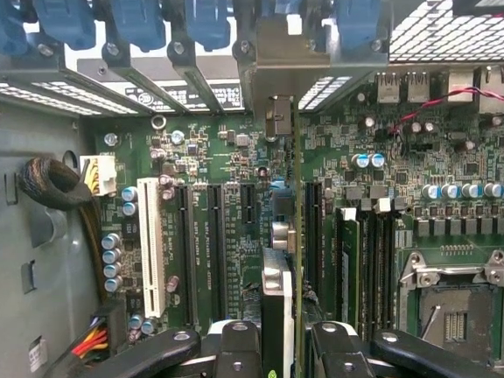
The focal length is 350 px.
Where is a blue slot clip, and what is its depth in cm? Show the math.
Location: (139, 18)
Edge pixels: (115, 24), (160, 13)
Size in the image = √((160 - 115)² + (24 - 13)²) = 46 px
Physical size ≈ 1.3 cm
Depth = focal length · physical size / size in the image = 350 · 1.3 / 46 = 9.9 cm
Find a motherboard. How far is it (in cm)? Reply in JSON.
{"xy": [200, 154], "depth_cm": 21.7}
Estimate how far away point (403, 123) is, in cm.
21.5
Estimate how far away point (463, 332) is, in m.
0.23
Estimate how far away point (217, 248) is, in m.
0.22
